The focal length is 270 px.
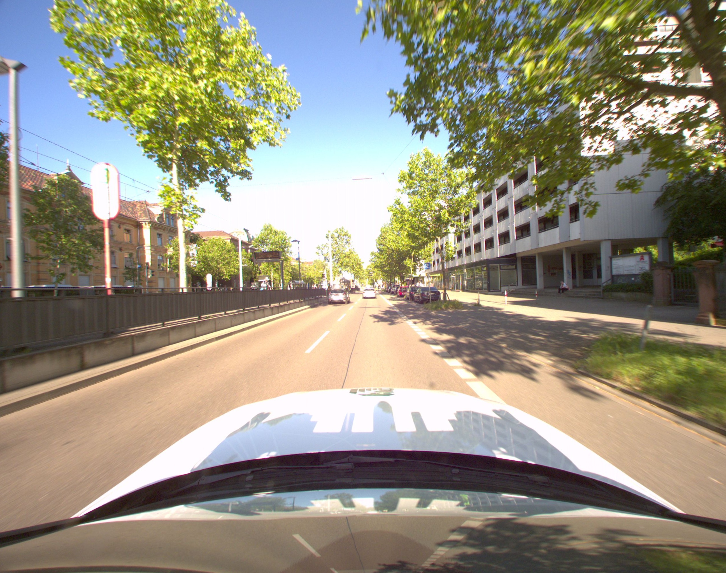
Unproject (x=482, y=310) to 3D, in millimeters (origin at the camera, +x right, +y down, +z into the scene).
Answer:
(6221, 1368, 14754)

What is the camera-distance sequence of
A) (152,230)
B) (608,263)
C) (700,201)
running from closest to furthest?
(700,201) < (608,263) < (152,230)

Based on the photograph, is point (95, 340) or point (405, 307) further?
point (405, 307)

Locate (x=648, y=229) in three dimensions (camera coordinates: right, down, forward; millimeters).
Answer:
(20368, -3939, 19714)

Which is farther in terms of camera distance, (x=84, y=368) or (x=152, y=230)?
(x=152, y=230)

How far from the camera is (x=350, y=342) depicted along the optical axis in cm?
726

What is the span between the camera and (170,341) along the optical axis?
267 inches

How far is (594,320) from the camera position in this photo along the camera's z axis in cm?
960

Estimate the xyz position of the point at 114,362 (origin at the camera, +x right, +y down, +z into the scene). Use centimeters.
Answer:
(-464, 140, 497)

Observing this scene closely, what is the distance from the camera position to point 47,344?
4246mm

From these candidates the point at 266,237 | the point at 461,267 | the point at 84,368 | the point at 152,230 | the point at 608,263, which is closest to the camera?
the point at 84,368

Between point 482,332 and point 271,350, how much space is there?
241 inches

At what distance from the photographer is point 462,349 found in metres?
6.21

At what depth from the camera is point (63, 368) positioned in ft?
14.5

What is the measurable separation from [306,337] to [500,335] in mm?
5615

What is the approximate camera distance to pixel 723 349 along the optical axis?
12.8 ft

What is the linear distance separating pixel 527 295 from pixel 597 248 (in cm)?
843

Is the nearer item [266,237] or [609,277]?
[609,277]

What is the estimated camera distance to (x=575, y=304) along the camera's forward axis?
52.7 ft

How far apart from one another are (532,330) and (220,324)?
32.6 ft

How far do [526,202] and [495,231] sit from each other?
31.5 meters

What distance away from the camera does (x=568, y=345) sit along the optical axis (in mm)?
6129

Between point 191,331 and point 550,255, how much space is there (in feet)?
118
